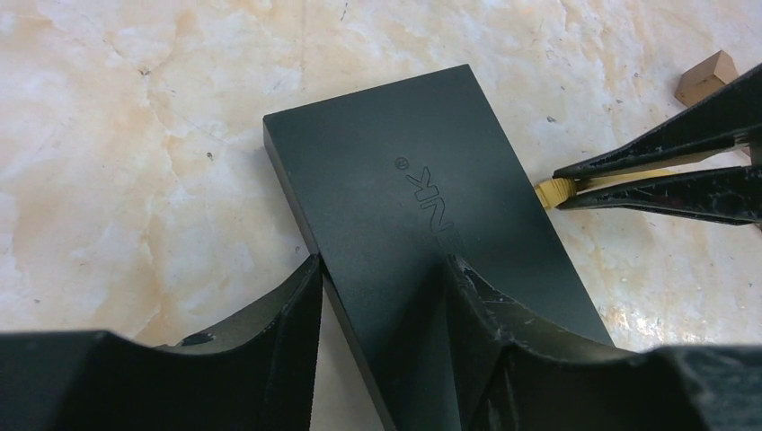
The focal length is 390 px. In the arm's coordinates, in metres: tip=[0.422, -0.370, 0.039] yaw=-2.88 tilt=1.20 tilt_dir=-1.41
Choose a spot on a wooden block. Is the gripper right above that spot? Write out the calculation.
Wooden block: at (713, 72)
Spot straight below the gripper: (387, 265)
Offset right in the image ~ 0.208 m
Offset up in the image ~ 0.131 m
Image right, in the arm's axes = (cos(yaw), sin(yaw)) = (cos(-2.88), sin(-2.88)) = (-0.966, -0.259)
Image up, in the arm's axes = (-sin(yaw), cos(yaw)) = (0.259, -0.966)
Move = offset right * image right + offset up * image up = 0.208 * (-0.966, -0.259) + 0.131 * (0.259, -0.966) = (-0.167, -0.180) m
Goal = tip + move = (0.422, -0.370) + (-0.167, -0.180) = (0.255, -0.550) m
Length of the move = sqrt((-0.167)**2 + (-0.180)**2) = 0.246 m
Lined up (within 0.02 m)? 0.246 >= 0.02, so no
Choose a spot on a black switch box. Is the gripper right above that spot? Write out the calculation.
Black switch box: at (405, 184)
Spot straight below the gripper: (387, 265)
Offset right in the image ~ 0.007 m
Offset up in the image ~ 0.033 m
Image right, in the arm's axes = (cos(yaw), sin(yaw)) = (cos(-2.88), sin(-2.88)) = (-0.966, -0.259)
Image up, in the arm's axes = (-sin(yaw), cos(yaw)) = (0.259, -0.966)
Move = offset right * image right + offset up * image up = 0.007 * (-0.966, -0.259) + 0.033 * (0.259, -0.966) = (0.002, -0.034) m
Goal = tip + move = (0.422, -0.370) + (0.002, -0.034) = (0.424, -0.404) m
Length of the move = sqrt(0.002**2 + (-0.034)**2) = 0.034 m
Lined up (within 0.02 m)? 0.034 >= 0.02, so no
